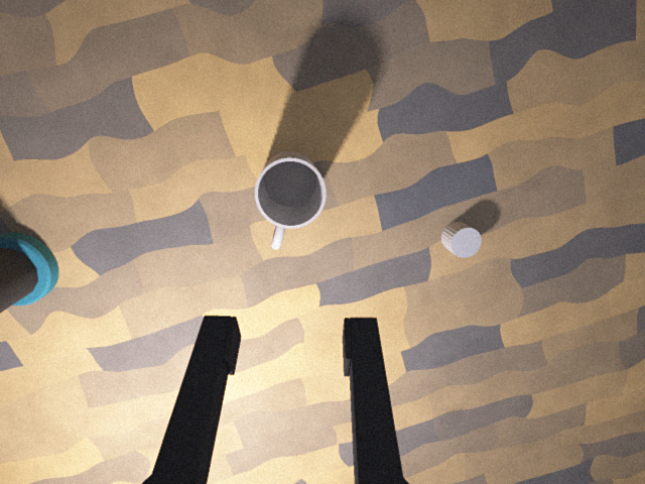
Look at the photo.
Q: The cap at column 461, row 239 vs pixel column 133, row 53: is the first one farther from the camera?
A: yes
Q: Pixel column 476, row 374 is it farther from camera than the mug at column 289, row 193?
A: yes
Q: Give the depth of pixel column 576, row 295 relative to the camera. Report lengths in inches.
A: around 21.5 in
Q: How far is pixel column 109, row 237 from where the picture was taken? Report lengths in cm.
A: around 46.2 cm
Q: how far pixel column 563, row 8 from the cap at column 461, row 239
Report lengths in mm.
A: around 290 mm
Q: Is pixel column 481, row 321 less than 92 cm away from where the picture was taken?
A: yes
